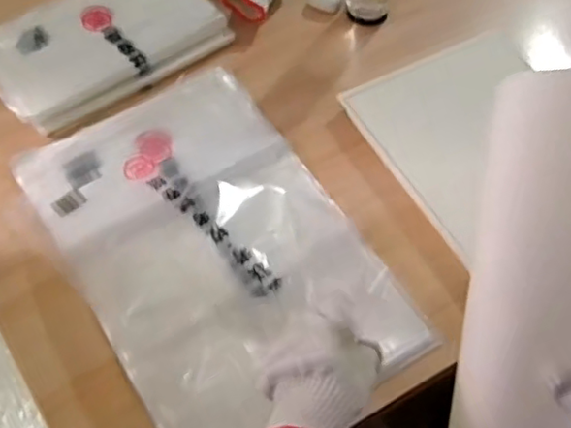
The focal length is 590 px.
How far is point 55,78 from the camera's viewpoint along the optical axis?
0.86 m

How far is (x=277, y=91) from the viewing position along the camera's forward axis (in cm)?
84.7

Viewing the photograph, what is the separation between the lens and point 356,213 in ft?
2.46

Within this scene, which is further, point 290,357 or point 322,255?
point 322,255

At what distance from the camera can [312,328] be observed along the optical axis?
46.7cm

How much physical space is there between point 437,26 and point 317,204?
484 millimetres

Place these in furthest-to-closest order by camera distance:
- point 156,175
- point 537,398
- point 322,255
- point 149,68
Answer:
1. point 149,68
2. point 156,175
3. point 322,255
4. point 537,398

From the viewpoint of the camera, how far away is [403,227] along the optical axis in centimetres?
70.5

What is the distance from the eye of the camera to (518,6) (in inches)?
38.43

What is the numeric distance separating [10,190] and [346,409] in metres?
0.53

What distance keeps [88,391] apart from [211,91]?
0.41 m

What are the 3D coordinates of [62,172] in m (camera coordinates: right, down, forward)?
(-0.262, -0.046, 0.785)

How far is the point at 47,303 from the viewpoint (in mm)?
679

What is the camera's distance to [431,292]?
64.2 cm

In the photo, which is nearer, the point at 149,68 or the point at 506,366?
the point at 506,366

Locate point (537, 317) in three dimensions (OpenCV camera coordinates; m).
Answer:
(0.196, 0.080, 0.429)

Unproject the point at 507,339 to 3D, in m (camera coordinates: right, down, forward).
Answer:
(0.175, 0.099, 0.438)

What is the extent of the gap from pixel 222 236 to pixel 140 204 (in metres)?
0.11

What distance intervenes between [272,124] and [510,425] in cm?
52.9

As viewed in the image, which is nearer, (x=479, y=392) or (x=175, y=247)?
(x=479, y=392)

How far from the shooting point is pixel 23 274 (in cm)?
70.0

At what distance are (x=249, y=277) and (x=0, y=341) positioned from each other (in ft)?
0.82

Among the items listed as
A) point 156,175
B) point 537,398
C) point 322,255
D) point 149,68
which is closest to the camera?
point 537,398
